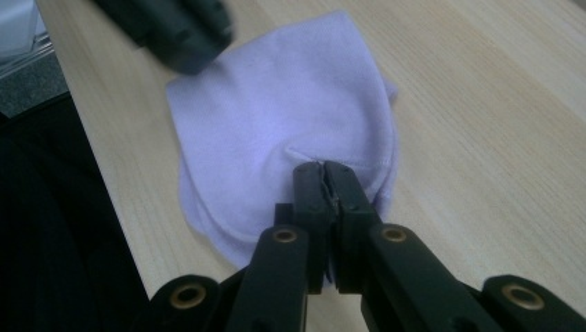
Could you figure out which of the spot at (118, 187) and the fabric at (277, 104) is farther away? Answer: the spot at (118, 187)
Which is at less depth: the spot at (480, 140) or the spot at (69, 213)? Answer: the spot at (480, 140)
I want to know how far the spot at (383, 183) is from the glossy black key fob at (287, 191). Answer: no glossy black key fob visible
